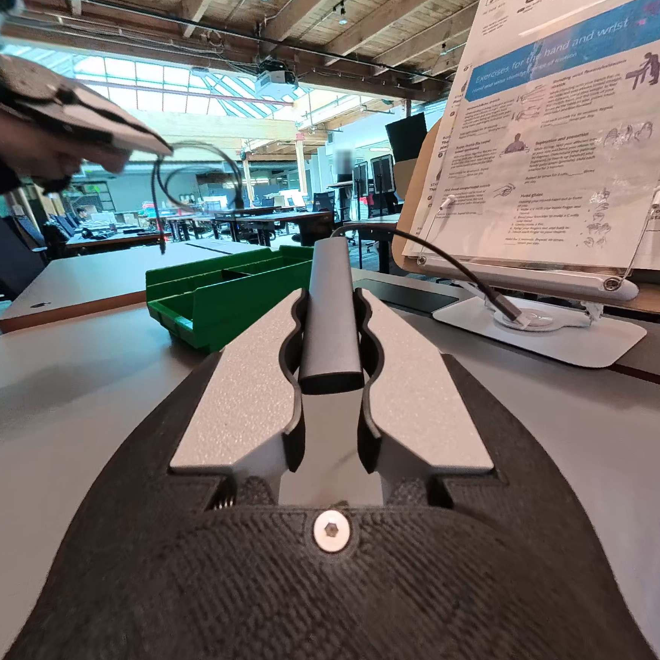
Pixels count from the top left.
### What's the range from the camera to the white document stand at 558,333?
Options: 15.7 in | 23.3 in
15.7 in

### Tell me the distance from the viewpoint to point 517,53.
Options: 5.0 in | 14.2 in | 8.4 in | 2.9 in
14.2 in

### Say the depth of point 656,404.
Options: 17.9 in | 10.6 in
10.6 in

